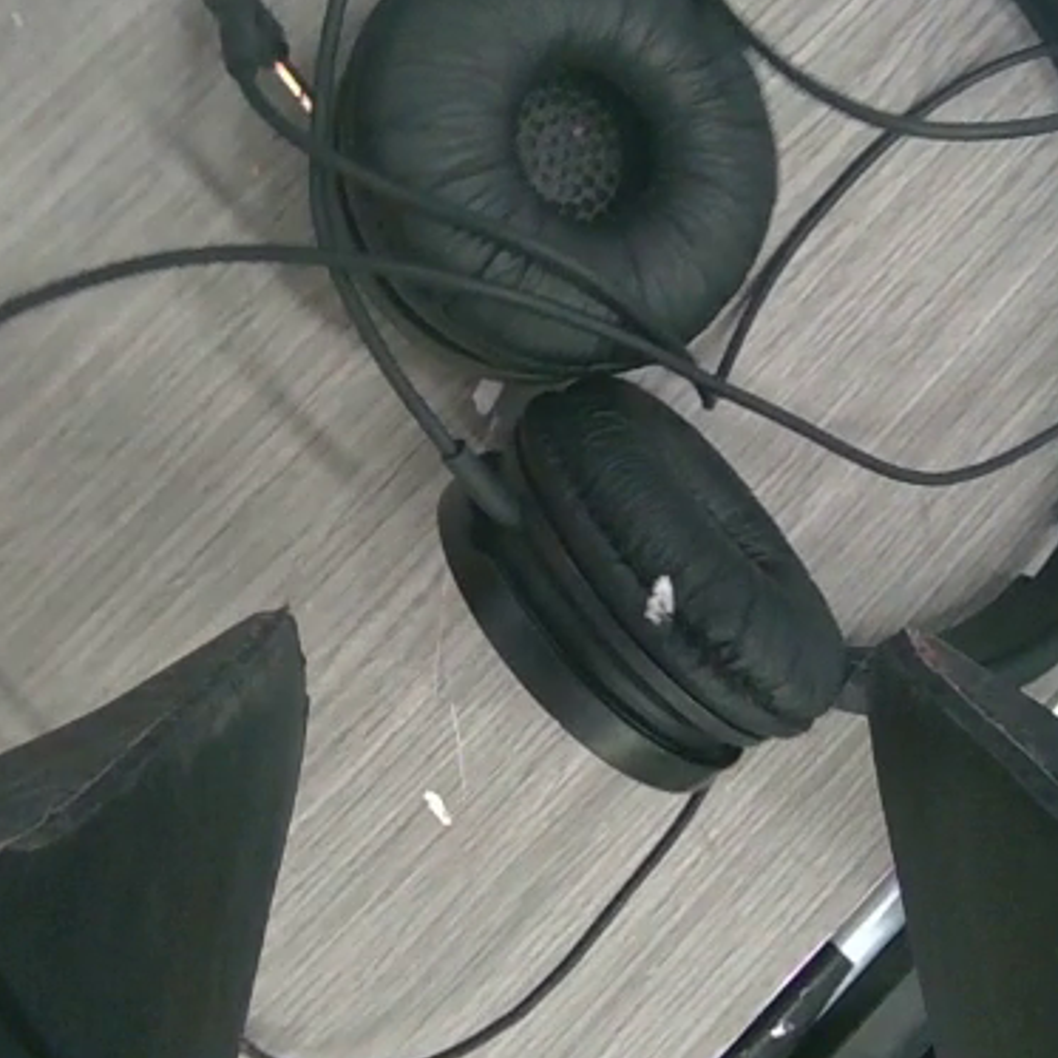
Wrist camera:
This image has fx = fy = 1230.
the ear cup at pixel (x=645, y=500) length (cm) = 6.1
sensor-to-black headphones at pixel (x=551, y=83) distance (cm) = 17.4
